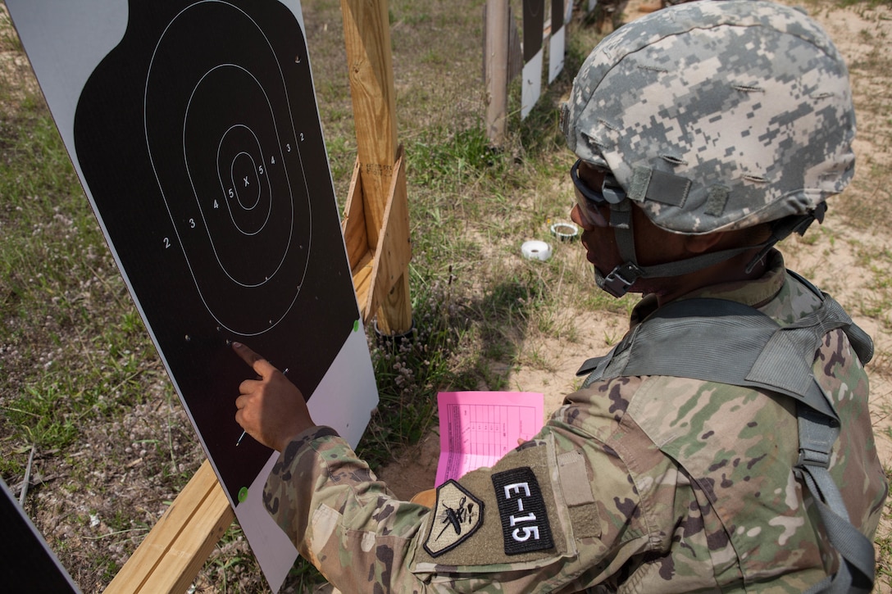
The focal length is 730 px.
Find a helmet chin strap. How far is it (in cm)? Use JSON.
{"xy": [689, 264], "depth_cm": 68.2}
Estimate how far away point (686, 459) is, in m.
0.60
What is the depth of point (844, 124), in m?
0.64
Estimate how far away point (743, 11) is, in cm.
63.3
